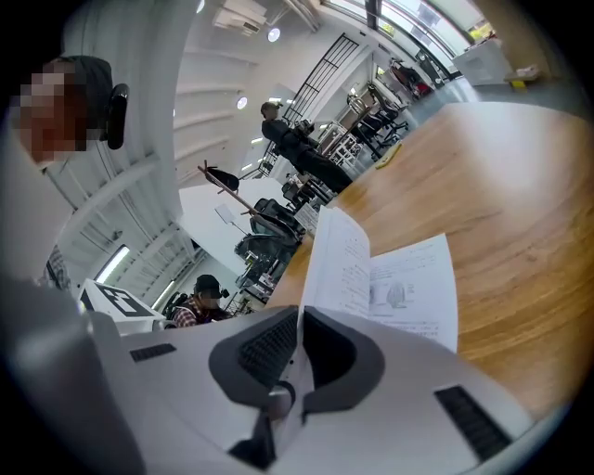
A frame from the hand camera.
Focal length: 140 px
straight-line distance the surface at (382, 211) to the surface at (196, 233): 355cm
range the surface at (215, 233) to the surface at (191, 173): 304cm
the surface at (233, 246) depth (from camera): 319cm
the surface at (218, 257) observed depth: 289cm
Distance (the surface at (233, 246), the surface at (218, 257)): 45cm
